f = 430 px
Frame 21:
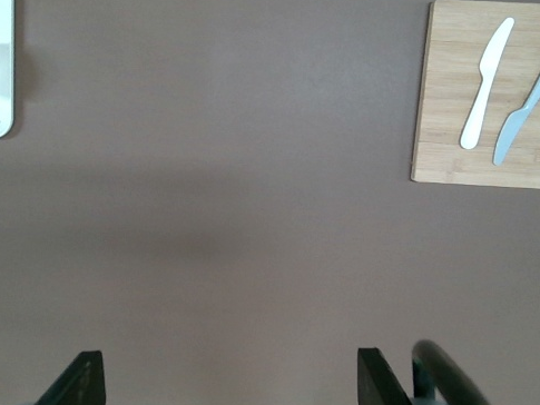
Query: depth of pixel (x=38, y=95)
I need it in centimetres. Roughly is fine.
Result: 59 centimeters.
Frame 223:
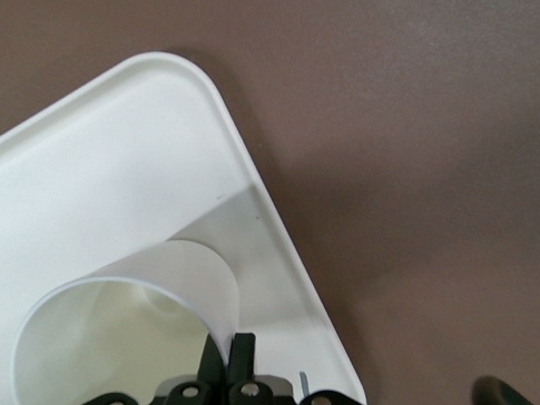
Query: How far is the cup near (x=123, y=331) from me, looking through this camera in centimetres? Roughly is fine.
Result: 19 centimeters.
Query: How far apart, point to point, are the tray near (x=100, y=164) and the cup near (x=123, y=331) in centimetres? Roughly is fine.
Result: 8 centimeters.
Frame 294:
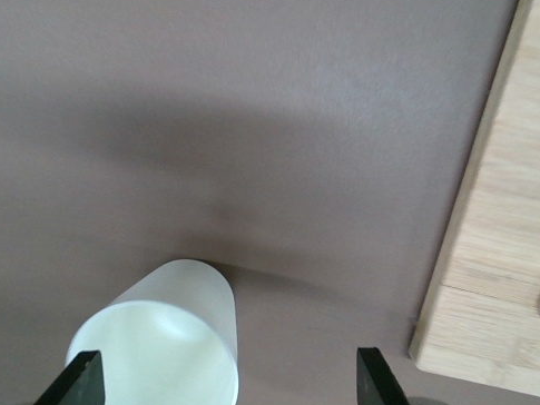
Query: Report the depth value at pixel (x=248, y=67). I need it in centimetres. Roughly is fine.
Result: 24 centimeters.
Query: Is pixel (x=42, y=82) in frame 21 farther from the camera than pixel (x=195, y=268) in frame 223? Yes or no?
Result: Yes.
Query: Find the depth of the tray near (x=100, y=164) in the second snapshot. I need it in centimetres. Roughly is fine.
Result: 22 centimeters.
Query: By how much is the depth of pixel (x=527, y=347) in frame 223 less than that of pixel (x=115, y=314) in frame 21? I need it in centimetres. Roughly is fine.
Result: 44 centimeters.
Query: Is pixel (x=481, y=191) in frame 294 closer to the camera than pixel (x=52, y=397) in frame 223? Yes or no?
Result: No.
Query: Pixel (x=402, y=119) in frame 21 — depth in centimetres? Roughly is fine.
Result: 60 centimeters.
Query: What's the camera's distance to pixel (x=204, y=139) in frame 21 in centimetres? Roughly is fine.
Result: 60 centimeters.
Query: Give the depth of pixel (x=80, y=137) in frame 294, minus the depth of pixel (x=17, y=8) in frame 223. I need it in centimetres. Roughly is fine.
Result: 3 centimeters.
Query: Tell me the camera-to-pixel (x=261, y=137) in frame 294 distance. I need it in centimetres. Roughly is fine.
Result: 24 centimeters.
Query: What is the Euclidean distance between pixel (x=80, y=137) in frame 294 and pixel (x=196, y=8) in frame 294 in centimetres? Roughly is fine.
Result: 10 centimeters.
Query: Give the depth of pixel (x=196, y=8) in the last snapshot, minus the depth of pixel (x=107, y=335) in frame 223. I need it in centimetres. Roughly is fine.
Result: 4 centimeters.
